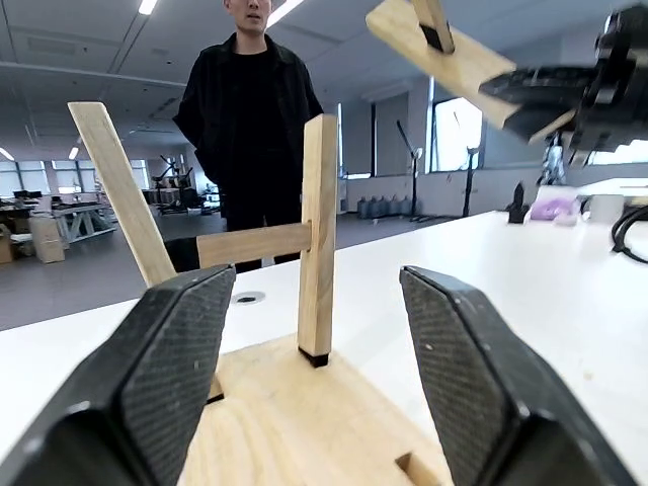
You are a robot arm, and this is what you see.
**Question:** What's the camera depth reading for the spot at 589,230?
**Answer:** 87.9 cm.

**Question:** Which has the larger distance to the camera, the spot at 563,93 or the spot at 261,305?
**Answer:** The spot at 261,305.

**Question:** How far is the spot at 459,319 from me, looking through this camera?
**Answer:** 6.4 cm.

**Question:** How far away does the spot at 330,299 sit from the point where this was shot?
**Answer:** 27.1 cm.

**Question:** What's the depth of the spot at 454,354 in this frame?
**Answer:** 6.5 cm.

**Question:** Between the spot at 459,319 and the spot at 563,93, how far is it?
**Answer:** 24.0 cm.

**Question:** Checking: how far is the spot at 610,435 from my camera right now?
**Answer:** 21.0 cm.

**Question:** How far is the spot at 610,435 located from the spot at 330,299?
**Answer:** 22.0 cm.

